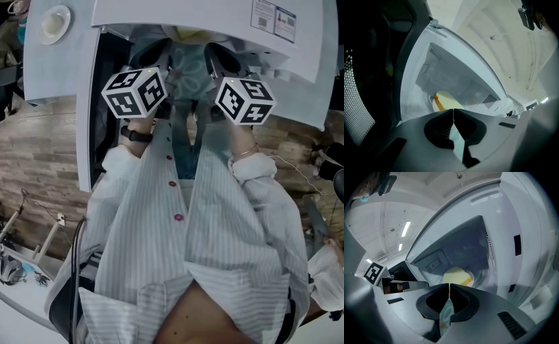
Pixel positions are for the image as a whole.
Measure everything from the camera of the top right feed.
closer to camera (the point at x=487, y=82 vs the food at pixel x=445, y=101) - The point at x=487, y=82
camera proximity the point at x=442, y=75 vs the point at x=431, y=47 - The point at x=431, y=47
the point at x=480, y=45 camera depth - 2599 millimeters
